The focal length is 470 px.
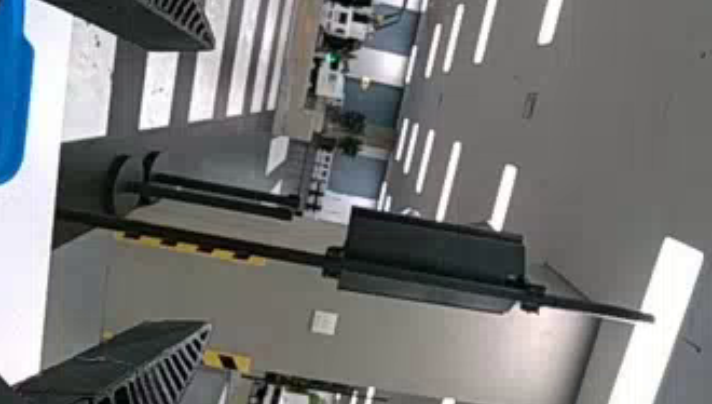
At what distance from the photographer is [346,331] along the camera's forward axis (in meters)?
2.52

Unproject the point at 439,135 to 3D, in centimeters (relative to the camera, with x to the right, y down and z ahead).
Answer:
(140.1, -112.8, 774.0)

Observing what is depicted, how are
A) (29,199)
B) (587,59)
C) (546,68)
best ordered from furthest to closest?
1. (546,68)
2. (587,59)
3. (29,199)

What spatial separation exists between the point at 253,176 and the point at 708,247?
475.6 centimetres

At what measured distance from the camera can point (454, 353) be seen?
254.5 centimetres

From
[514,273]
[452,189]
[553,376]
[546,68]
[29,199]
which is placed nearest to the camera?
[29,199]

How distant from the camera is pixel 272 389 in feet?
28.24

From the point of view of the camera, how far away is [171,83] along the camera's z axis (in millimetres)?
2772

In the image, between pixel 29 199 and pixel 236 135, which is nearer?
pixel 29 199

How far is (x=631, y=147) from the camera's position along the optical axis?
251.0cm

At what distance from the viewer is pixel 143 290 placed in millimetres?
2479

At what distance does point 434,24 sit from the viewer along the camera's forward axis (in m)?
9.57

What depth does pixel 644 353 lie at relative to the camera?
2.14 m

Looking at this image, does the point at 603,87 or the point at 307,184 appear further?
the point at 307,184

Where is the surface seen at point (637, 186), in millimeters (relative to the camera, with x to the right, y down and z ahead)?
(1511, -81, 2402)

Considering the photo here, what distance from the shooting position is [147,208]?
2.62 meters

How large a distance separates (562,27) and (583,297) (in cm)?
227.2

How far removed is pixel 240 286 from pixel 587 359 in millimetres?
1946

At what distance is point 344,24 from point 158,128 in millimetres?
6658

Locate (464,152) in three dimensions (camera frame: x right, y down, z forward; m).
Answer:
(1.412, -0.645, 5.942)

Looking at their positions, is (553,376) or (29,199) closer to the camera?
(29,199)

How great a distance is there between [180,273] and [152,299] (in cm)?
20.5

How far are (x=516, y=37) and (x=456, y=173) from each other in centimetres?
198.7
